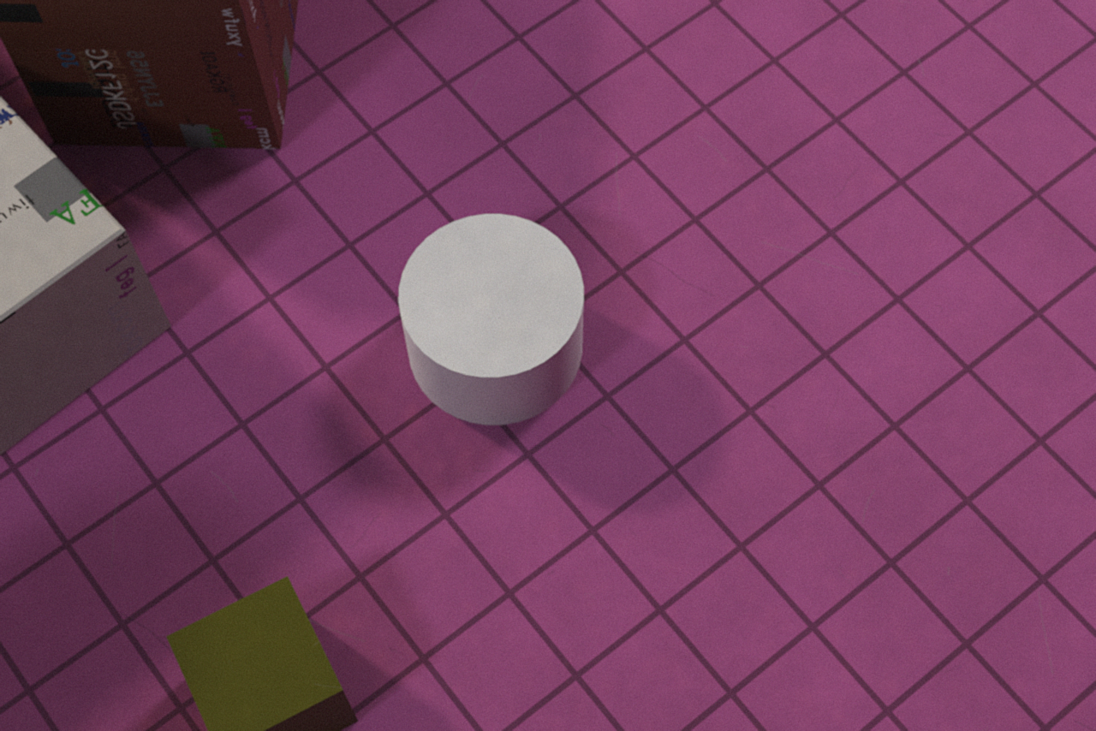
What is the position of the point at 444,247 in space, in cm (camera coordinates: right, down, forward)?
(-2.6, -3.0, 40.8)

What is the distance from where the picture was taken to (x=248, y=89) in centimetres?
42.9

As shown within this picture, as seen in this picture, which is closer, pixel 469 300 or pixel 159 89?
pixel 469 300

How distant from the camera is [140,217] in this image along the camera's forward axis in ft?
1.465

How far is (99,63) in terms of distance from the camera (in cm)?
42.1

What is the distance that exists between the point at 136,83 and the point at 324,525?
129mm

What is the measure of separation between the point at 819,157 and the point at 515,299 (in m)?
0.108

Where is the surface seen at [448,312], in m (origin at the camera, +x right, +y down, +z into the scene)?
(-0.025, -0.013, 0.400)

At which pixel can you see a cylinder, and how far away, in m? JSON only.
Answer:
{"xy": [492, 318], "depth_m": 0.399}

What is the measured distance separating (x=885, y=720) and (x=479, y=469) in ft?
0.387

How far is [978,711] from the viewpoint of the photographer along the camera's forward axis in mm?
385

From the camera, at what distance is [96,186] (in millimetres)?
451

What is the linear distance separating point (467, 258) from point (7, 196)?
4.44 inches

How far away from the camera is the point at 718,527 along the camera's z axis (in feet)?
1.332

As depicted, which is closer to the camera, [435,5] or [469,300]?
[469,300]

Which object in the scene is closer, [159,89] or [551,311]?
[551,311]

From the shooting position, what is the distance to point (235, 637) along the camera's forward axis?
0.364 metres

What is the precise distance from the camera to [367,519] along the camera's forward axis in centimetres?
40.8
